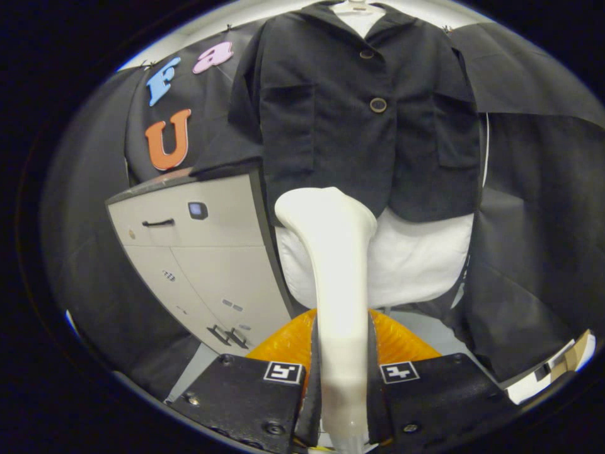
**Question:** Distance from camera to pixel column 438, row 99: does it exceed 4 inches?
**Answer:** yes

**Question:** Tell me how far into the scene the jacket @ column 366, row 113 sits, measured from the camera. Report lengths in inches.
**Answer:** 8.8

**Question:** Of pixel column 361, row 157 and pixel column 411, row 261, which one is farther from the camera?
**Answer:** pixel column 411, row 261

